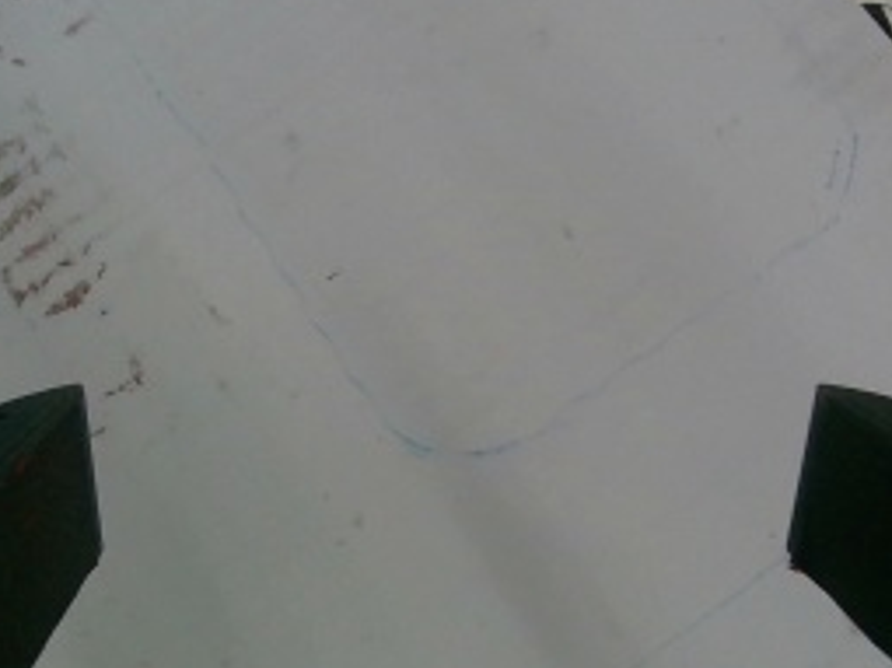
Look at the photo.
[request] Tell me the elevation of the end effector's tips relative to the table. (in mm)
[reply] 120 mm.
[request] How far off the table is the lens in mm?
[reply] 233 mm.
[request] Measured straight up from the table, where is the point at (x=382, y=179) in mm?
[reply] 0 mm.
